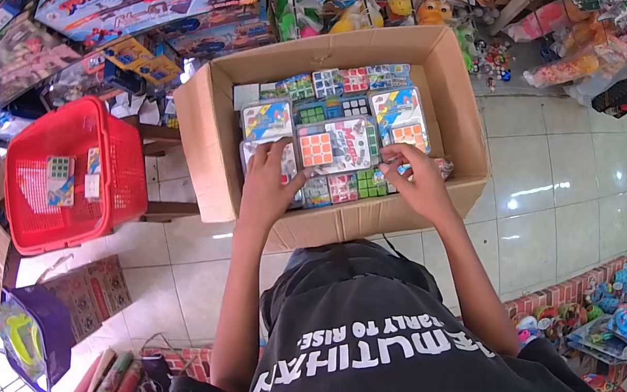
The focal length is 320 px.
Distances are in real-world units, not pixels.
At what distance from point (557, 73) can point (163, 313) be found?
2071 millimetres

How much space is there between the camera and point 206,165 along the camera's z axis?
573 mm

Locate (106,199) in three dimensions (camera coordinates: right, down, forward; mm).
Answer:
(-397, 3, 517)

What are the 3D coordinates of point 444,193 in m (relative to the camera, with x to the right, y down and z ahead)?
(0.187, -0.005, 0.432)

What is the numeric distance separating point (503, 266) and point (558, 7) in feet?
4.03

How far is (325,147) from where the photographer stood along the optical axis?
554 millimetres

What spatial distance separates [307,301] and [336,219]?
19.6 centimetres

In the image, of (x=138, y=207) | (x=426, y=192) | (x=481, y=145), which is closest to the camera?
(x=426, y=192)

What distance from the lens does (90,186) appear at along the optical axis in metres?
0.68

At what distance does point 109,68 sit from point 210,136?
0.46 meters

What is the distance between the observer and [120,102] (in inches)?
47.71

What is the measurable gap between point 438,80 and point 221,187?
1.667 ft

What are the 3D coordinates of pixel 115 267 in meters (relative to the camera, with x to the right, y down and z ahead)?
(-1.033, 0.353, 1.398)

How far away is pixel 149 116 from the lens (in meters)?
1.24

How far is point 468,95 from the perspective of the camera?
0.52m

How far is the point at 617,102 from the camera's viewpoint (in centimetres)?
97.6

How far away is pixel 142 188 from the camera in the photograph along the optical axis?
2.348ft

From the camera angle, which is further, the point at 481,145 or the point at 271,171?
the point at 481,145

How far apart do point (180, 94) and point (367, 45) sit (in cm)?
38.8

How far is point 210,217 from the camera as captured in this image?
0.61 metres

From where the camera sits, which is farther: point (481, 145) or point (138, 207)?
point (138, 207)

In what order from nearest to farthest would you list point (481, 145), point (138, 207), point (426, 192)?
point (426, 192) < point (481, 145) < point (138, 207)

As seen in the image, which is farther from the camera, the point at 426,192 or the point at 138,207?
the point at 138,207
